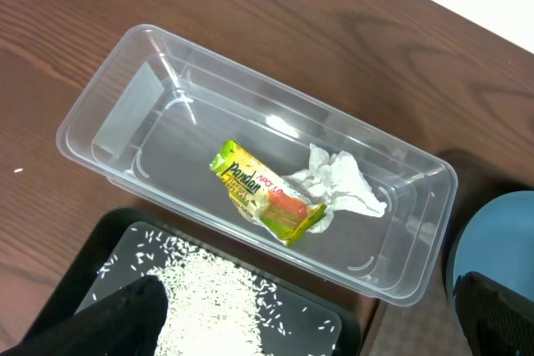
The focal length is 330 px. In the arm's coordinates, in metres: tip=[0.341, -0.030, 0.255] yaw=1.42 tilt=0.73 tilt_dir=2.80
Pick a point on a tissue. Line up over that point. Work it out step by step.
Tissue: pixel (331, 182)
Spot straight below the gripper: (265, 270)
Gap right in the picture: about 0.062 m
Gap up in the picture: about 0.089 m
Picture right, in the arm's axes = (cos(yaw), sin(yaw)) = (cos(1.42), sin(1.42)) = (0.150, 0.989)
Picture up, in the arm's axes = (-sin(yaw), cos(yaw)) = (-0.989, 0.150)
Move = gap right * picture right + gap up * picture up = 0.062 * (0.150, 0.989) + 0.089 * (-0.989, 0.150) = (-0.079, 0.075) m
Target = tip + move = (0.341, -0.030) + (-0.079, 0.075) = (0.262, 0.045) m
Distance to move = sqrt((-0.079)^2 + 0.075^2) = 0.109 m
Lined up already (within 0.02 m)? 0.109 >= 0.02, so no
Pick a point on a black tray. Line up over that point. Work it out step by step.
Black tray: pixel (122, 226)
Spot straight below the gripper: (265, 270)
Gap right in the picture: about -0.149 m
Gap up in the picture: about 0.042 m
Picture right, in the arm's axes = (cos(yaw), sin(yaw)) = (cos(1.42), sin(1.42)) = (0.150, 0.989)
Picture up, in the arm's axes = (-sin(yaw), cos(yaw)) = (-0.989, 0.150)
Move = gap right * picture right + gap up * picture up = -0.149 * (0.150, 0.989) + 0.042 * (-0.989, 0.150) = (-0.064, -0.141) m
Target = tip + move = (0.341, -0.030) + (-0.064, -0.141) = (0.277, -0.171) m
Distance to move = sqrt((-0.064)^2 + (-0.141)^2) = 0.155 m
Lined up already (within 0.02 m)? 0.155 >= 0.02, so no
